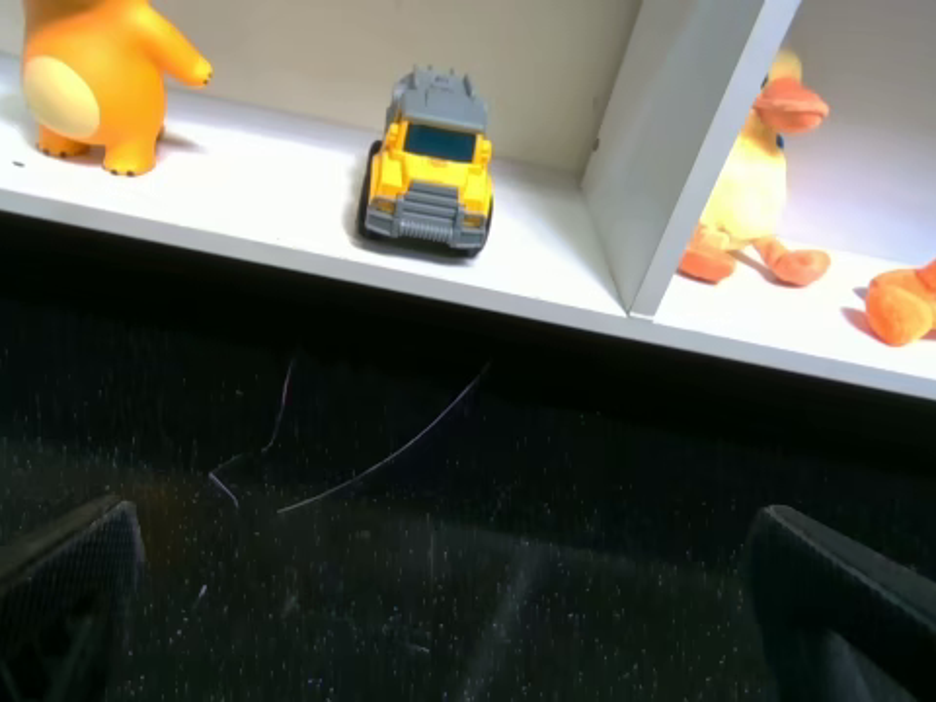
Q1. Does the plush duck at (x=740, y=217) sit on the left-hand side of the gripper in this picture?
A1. no

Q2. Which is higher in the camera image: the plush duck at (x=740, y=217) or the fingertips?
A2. the plush duck at (x=740, y=217)

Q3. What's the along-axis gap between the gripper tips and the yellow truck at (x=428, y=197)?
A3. 8.5 inches

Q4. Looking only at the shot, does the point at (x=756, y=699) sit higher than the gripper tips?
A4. no

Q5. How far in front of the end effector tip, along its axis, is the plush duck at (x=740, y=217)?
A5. 11.5 inches

